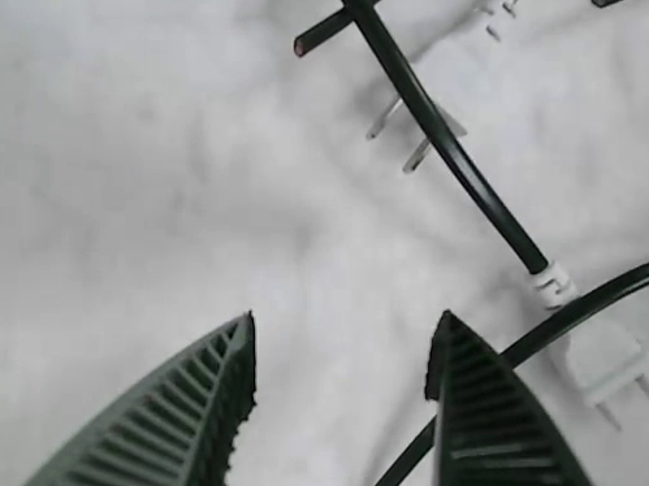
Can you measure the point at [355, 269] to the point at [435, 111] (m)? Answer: About 0.046 meters, straight-line.
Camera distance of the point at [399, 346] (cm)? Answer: It's roughly 15.1 centimeters from the lens.
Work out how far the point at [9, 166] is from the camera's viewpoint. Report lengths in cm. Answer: It's 13.4 centimeters away.
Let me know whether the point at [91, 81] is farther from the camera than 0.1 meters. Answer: Yes.
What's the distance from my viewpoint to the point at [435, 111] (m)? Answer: 0.116 meters.
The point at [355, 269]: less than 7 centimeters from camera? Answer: No.
